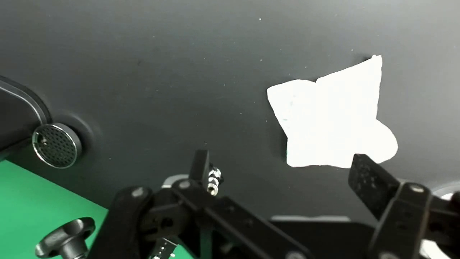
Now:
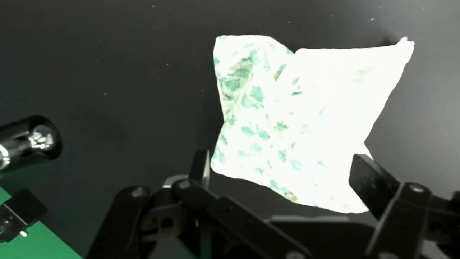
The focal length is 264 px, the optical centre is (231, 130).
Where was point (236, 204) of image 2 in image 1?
on the gripper
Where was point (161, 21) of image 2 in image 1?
[231, 90]
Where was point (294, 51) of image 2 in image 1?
[315, 81]
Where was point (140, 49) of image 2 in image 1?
[222, 110]
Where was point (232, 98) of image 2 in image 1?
[286, 119]
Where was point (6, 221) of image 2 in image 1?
[162, 247]
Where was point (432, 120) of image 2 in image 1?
[410, 91]
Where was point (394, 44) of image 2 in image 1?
[370, 58]
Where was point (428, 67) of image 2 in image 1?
[395, 63]
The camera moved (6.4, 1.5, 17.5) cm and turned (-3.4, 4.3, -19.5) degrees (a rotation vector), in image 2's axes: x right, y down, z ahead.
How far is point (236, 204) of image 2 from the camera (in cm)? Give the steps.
Same point in image 1: it moves with the camera, so can't triangulate
Depth by eye ≈ 9.5 cm
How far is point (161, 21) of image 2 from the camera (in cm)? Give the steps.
Same point in image 1: (231, 90)
Lens distortion: small
With the camera's turn undone = (231, 90) rotated by (3.4, -4.3, 19.5) degrees = (228, 73)
Parallax in x = 228 - 161 = 67 px
Pixels from centre = 228 - 231 = -3 px
Depth = (focal length × move right - pixels from centre × move ahead) / parallax = (264 × 6.4 - (-3) × 17.5) / 67 = (1689.6 - (-52.5)) / 67 = 1742.1 / 67 = 26.0 cm
